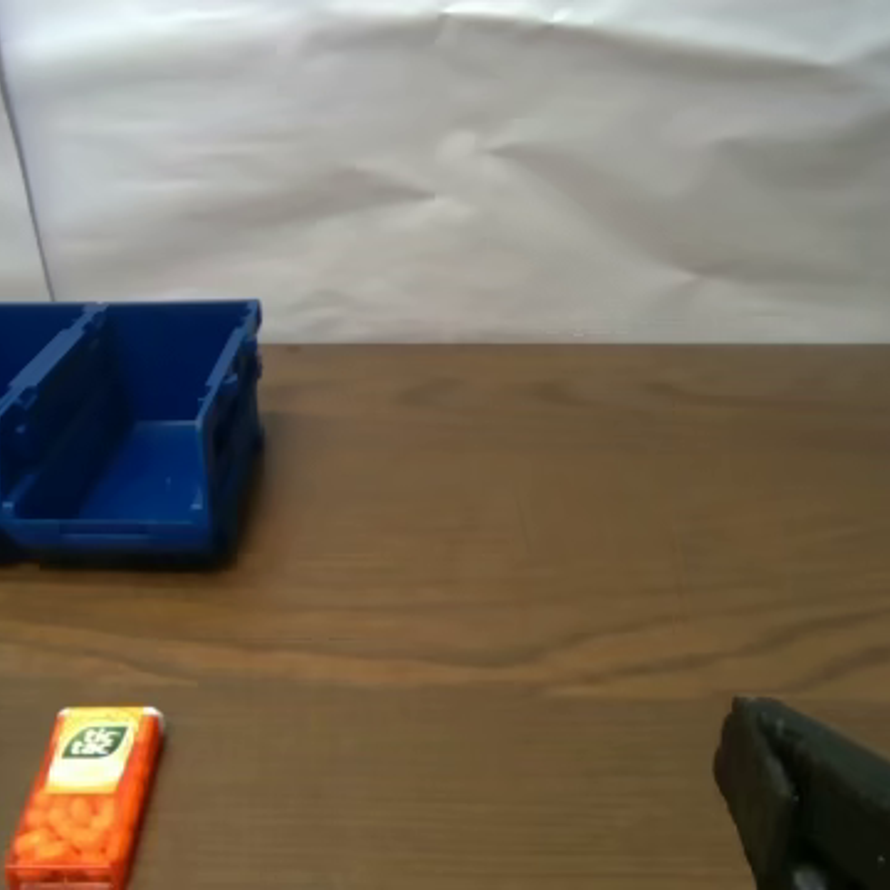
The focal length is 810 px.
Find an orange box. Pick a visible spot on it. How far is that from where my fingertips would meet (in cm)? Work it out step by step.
Where the fingertips would meet: pixel (354, 701), depth ≈ 9.9 cm
Orange box: pixel (72, 844), depth ≈ 24.8 cm
Forward = object depth - fingertip depth = 24.8 - 9.9 = 14.9 cm
Right of the fingertips ≈ -8.6 cm
Down from the fingertips ≈ 9.0 cm
Total distance = √(forward² + right² + down²) = √(14.9² + (-8.6)² + 9.0²) = 19.4 cm
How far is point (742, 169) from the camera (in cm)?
52.0
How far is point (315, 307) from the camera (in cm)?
58.9
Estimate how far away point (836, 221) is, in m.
0.537
